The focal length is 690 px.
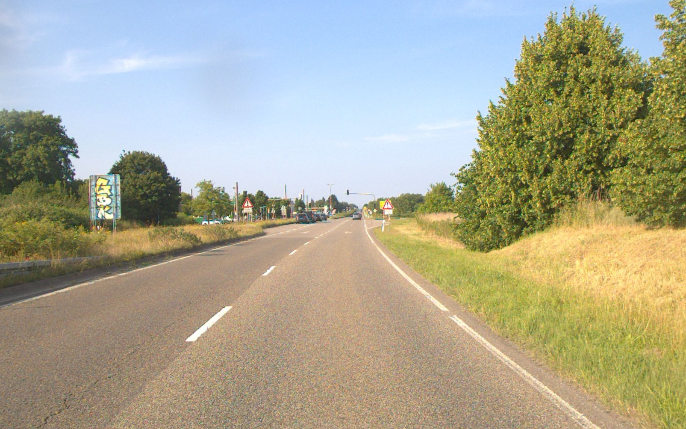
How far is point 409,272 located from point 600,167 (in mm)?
10423

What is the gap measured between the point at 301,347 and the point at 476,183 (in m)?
20.1

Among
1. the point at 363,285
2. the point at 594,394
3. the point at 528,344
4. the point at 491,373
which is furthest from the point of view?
the point at 363,285

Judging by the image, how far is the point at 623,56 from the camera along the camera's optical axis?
26.0m

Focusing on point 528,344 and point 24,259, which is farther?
point 24,259

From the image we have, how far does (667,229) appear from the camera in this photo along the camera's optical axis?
14.5m

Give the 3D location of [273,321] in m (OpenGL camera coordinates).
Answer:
(-0.98, -1.44, -9.77)

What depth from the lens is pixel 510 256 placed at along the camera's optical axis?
20501 mm

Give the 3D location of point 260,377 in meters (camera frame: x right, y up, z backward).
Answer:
(-0.78, -1.46, -6.50)

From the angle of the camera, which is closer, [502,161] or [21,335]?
[21,335]

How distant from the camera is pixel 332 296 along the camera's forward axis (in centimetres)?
1262

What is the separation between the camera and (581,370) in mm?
6580

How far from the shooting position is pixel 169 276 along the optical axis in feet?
53.9

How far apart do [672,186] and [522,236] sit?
10.6 metres

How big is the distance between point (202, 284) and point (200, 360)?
24.6ft

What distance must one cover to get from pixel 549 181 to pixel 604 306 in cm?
1534

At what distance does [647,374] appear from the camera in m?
5.85

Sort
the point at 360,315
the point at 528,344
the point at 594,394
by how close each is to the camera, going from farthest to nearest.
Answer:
the point at 360,315
the point at 528,344
the point at 594,394

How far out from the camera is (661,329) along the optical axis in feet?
25.1

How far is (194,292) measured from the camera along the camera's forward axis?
1319cm

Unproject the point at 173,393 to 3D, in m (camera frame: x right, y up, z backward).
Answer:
(-1.43, -1.44, -5.85)

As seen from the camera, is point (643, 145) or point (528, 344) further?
point (643, 145)

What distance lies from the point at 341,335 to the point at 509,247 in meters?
15.6
